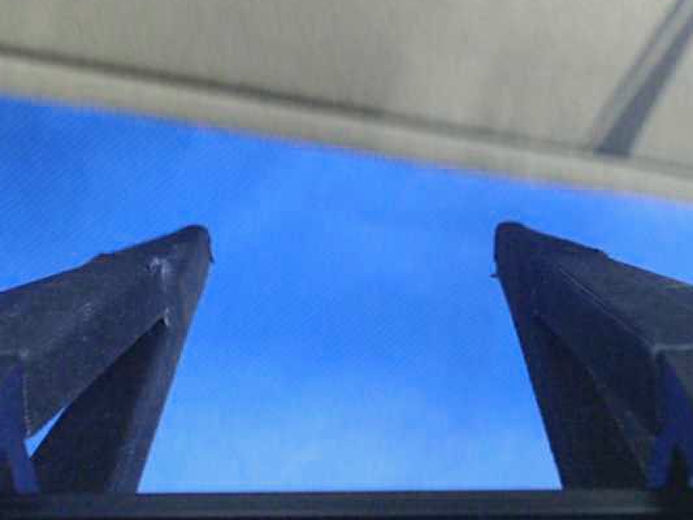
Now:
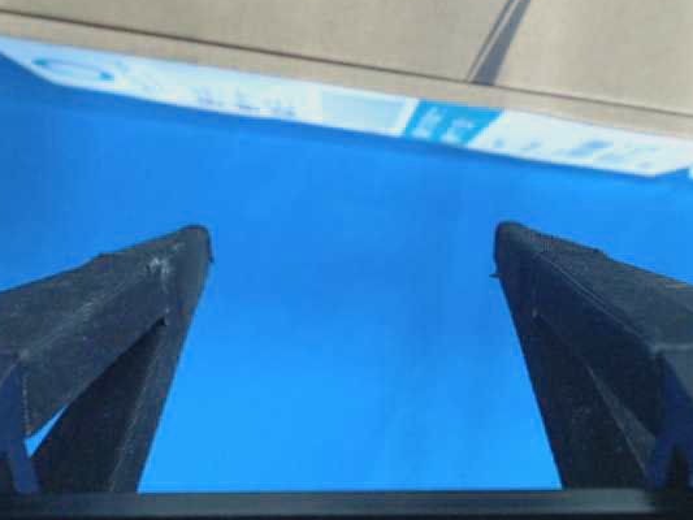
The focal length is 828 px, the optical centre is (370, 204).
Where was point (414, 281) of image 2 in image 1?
[475, 333]
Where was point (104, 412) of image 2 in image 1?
on the gripper
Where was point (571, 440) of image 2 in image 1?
on the gripper
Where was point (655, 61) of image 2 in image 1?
out of view
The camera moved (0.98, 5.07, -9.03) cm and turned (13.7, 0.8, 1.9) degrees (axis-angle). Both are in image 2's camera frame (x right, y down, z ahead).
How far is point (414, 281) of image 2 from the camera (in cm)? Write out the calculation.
Match in image 1: (475, 333)
Lens distortion: small
With the camera's turn undone = (475, 333) rotated by (-13.7, -0.8, -1.9) degrees = (478, 544)
Disparity in y = 544 - 281 = 263 px
Pixels from centre = 544 - 204 = 340 px
Depth = (focal length * move down - pixels from centre * move ahead) / disparity = (828 * 5.07 - 340 * (-9.03)) / 263 = (4197.96 - (-3070.2)) / 263 = 7268.16 / 263 = 27.6 cm
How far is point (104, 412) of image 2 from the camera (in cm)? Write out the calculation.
Match in image 1: it moves with the camera, so can't triangulate
Estimated depth ≈ 12.3 cm
